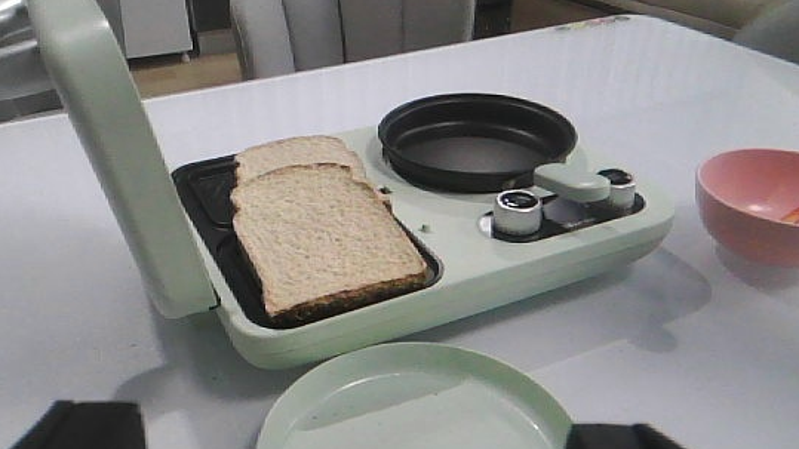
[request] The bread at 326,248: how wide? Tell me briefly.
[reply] Looks like 10.3 centimeters.
